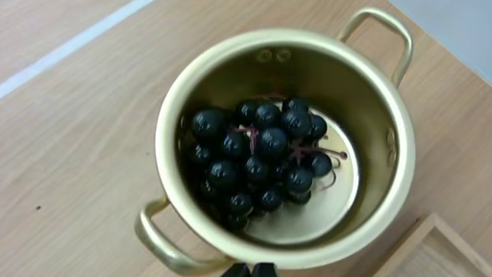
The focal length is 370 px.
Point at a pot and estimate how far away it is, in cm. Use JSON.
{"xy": [313, 65], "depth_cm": 27.3}
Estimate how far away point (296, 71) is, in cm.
28.2
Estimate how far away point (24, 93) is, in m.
0.308
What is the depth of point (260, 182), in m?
0.246
